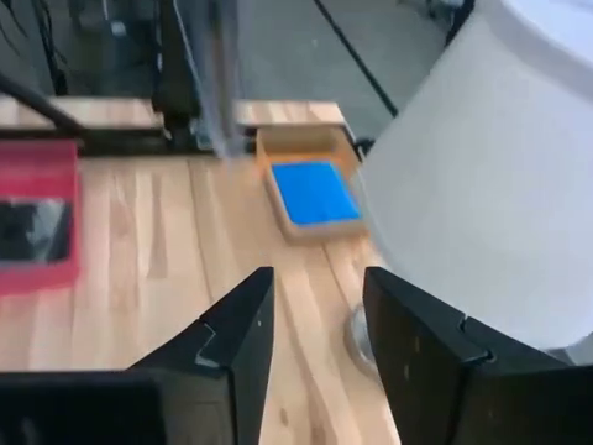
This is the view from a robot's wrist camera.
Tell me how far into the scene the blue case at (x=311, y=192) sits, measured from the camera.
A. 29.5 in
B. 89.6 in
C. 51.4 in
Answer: A. 29.5 in
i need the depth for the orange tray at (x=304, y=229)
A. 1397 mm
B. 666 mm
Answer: B. 666 mm
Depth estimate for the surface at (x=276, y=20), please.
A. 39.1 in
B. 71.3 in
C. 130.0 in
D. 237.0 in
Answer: C. 130.0 in
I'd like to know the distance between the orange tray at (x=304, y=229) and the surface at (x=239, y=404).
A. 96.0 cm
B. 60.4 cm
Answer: B. 60.4 cm
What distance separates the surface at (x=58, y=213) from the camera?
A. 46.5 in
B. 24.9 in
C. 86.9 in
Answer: B. 24.9 in
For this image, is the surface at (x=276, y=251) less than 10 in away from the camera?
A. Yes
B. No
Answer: B. No
